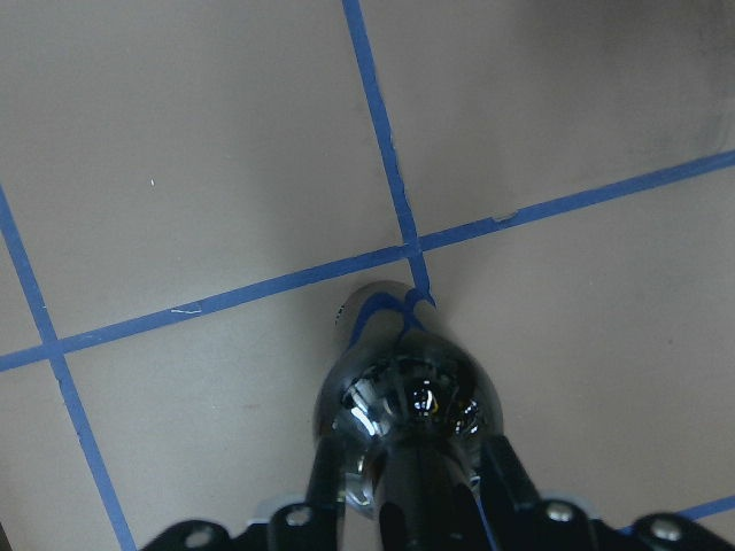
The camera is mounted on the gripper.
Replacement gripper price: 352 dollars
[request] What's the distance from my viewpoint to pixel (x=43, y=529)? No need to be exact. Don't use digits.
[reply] three hundred sixty-four millimetres
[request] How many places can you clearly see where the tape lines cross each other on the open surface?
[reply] Two places
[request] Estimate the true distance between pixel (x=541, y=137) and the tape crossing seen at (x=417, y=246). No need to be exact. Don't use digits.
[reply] one hundred four millimetres
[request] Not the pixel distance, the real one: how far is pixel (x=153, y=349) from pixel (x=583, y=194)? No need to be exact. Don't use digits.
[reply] two hundred ninety-seven millimetres
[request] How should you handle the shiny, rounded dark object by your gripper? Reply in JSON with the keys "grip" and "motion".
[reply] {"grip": "gentle but secure, as the smooth surface may be slippery", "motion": "slow and steady, avoiding knocks"}
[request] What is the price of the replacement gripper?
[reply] The replacement gripper costs 352 dollars.
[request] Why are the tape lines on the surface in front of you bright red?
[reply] The tape lines aren't red; they are blue.
